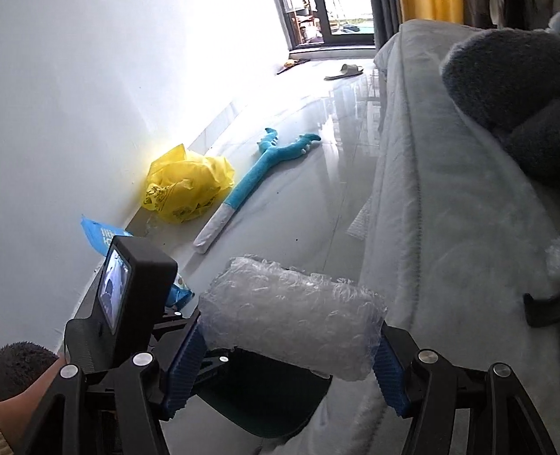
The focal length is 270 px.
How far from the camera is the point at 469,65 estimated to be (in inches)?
7.76

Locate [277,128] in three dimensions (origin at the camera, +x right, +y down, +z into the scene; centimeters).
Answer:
(-1.4, -46.9, 122.7)

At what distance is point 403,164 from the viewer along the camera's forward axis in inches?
10.40

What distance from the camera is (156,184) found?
89.2 cm

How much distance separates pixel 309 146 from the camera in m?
1.037

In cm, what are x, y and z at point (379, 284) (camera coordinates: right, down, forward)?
(8.3, 4.8, 21.4)

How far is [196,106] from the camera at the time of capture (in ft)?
3.757

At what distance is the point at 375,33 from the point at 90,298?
208.1 cm

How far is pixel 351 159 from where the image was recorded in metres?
0.953

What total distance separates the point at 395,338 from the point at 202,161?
937 millimetres

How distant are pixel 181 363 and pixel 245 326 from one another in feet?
0.090

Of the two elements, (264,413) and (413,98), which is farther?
(413,98)

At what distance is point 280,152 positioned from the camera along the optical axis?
3.328 feet

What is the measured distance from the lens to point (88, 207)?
74.6 centimetres

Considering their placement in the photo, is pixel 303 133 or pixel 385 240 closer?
pixel 385 240

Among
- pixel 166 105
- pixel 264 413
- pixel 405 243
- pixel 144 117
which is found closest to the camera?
pixel 405 243

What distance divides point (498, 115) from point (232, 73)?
1.449 m
